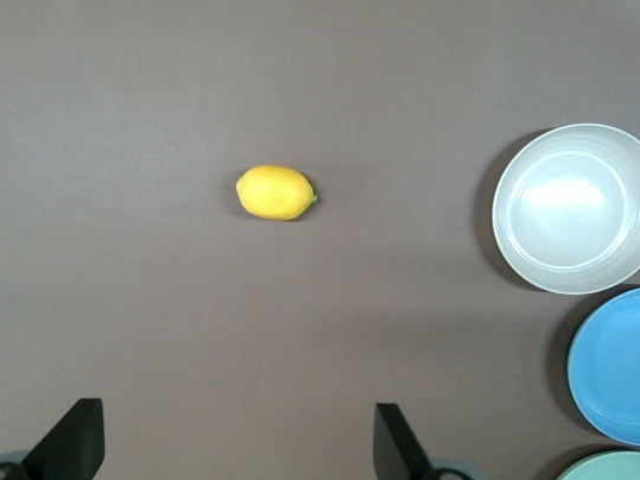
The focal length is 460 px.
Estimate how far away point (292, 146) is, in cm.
56.0
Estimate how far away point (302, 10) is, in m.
0.542
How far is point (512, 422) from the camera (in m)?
0.583
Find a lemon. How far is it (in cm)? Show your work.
Position in the image: (273, 191)
Edge pixels: (238, 193), (314, 193)
Size in pixels = 314 − 238 = 76 px
Actual size ≈ 8.7 cm
Distance = focal length × actual size / size in pixels = 460 × 8.7 / 76 = 52.7 cm
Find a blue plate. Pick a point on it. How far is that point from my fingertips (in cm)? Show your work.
Where the fingertips would meet: at (239, 425), depth ≈ 16.4 cm
Blue plate: at (606, 358), depth ≈ 55.8 cm
Ahead = object depth − fingertip depth = 55.8 − 16.4 = 39.4 cm
Right of the fingertips ≈ 42.4 cm
Down from the fingertips ≈ 6.9 cm
Total distance = √(ahead² + right² + down²) = √(39.4² + 42.4² + 6.9²) = 58.3 cm
